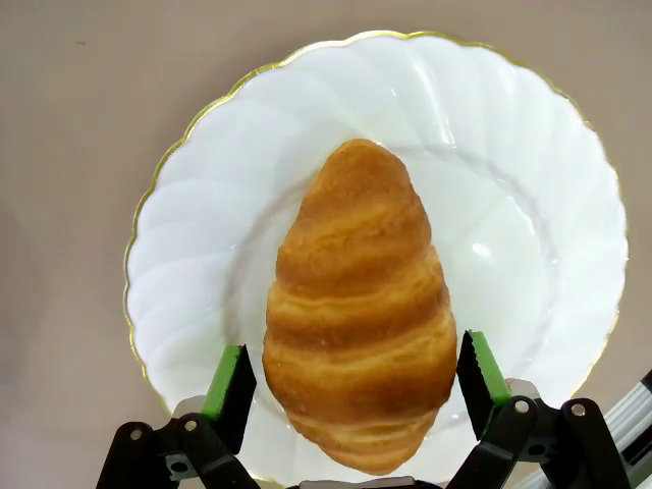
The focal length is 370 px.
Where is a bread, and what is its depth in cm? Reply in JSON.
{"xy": [359, 356], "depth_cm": 10.5}
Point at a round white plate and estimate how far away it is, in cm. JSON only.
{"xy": [514, 180], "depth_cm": 12.4}
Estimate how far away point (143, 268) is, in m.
0.125
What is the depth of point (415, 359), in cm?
10.6
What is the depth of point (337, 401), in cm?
10.6
